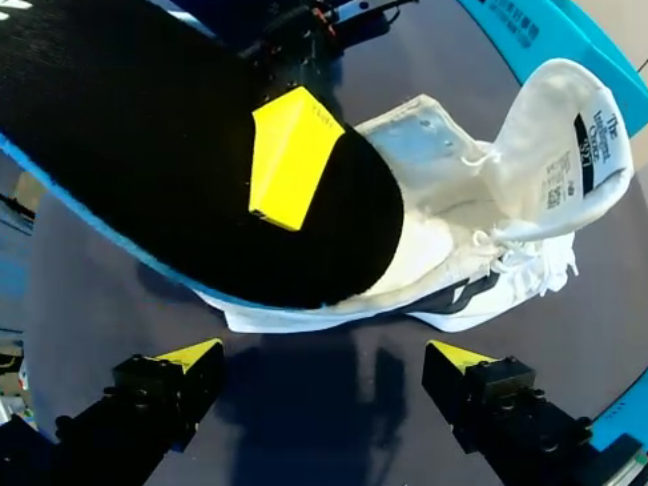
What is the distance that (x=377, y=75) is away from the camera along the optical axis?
26.0 centimetres

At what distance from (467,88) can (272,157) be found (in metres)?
0.31

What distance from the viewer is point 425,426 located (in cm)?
16.8

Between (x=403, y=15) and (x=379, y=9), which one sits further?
(x=403, y=15)

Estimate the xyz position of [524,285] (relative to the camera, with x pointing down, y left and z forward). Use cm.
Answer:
(2.9, -13.6, 15.2)

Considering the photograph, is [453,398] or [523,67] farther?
[523,67]

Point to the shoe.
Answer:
(478, 223)

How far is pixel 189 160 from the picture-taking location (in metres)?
0.06

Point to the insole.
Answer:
(120,116)

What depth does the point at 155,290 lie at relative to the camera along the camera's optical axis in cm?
18.8

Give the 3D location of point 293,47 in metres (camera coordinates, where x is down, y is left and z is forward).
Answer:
(-0.077, 0.012, 0.090)

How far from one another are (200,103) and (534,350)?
0.937 ft

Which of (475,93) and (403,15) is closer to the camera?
(475,93)

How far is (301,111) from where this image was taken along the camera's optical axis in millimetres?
75

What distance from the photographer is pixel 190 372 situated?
0.07 m

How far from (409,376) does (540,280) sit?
0.12 metres

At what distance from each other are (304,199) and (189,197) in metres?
0.04

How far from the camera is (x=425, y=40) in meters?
0.29

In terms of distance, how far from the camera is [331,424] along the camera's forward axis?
168 mm
